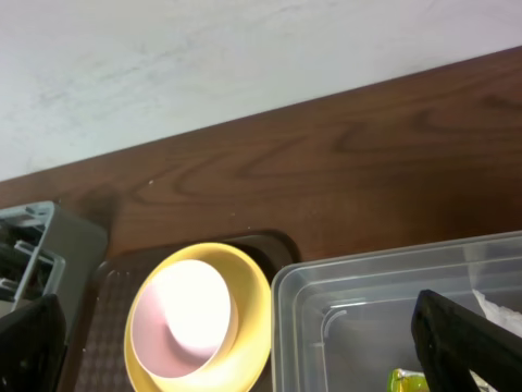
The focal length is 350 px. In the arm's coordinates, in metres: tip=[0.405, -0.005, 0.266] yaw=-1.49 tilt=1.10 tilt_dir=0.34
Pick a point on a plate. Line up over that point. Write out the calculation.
Plate: at (255, 285)
Spot straight below the gripper: below the picture
Error right in the picture: about -0.098 m
Error up in the picture: about 0.111 m
Picture right, in the arm's axes = (cos(yaw), sin(yaw)) = (cos(-1.49), sin(-1.49)) = (0.081, -0.997)
Picture up, in the arm's axes = (-sin(yaw), cos(yaw)) = (0.997, 0.081)
Move = error right * picture right + error up * picture up = -0.098 * (0.081, -0.997) + 0.111 * (0.997, 0.081) = (0.103, 0.107) m
Goal = tip + move = (0.405, -0.005) + (0.103, 0.107) = (0.508, 0.102) m
Distance to move = sqrt(0.103^2 + 0.107^2) = 0.149 m
Already lined up (within 0.02 m)? 0.149 >= 0.02, so no
